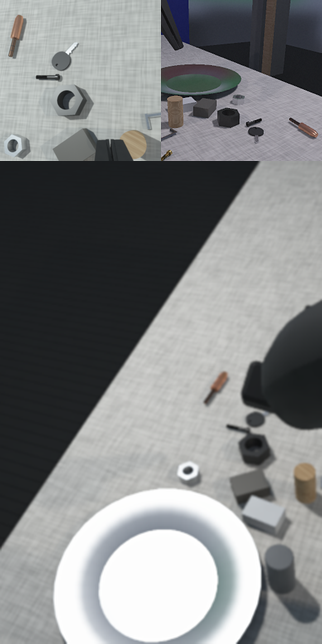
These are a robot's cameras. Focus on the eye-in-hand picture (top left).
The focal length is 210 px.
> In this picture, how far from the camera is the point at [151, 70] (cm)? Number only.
26.1
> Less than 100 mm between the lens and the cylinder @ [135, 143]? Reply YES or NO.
NO.
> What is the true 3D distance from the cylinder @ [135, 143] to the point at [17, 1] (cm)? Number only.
29.0
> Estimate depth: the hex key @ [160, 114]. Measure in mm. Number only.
242
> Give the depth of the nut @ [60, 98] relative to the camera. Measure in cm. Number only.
27.6
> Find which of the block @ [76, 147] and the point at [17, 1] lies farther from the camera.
point at [17, 1]
